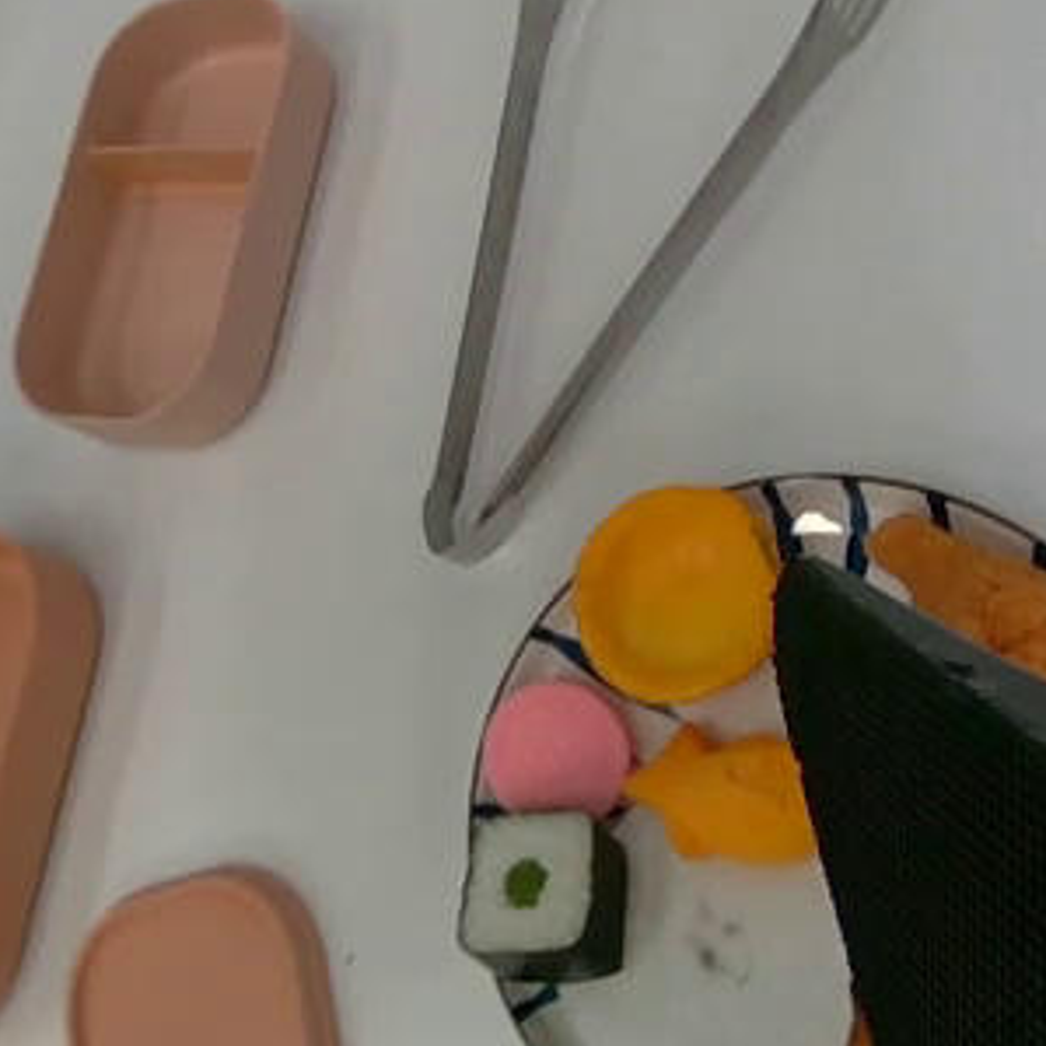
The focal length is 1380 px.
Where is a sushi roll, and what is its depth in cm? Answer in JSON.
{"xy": [543, 893], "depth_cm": 37.8}
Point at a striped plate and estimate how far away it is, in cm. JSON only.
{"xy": [722, 1009], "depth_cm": 35.5}
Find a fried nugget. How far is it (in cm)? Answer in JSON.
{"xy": [1009, 606], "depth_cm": 34.3}
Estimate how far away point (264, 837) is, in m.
0.468
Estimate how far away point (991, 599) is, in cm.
34.7
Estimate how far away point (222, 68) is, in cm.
59.9
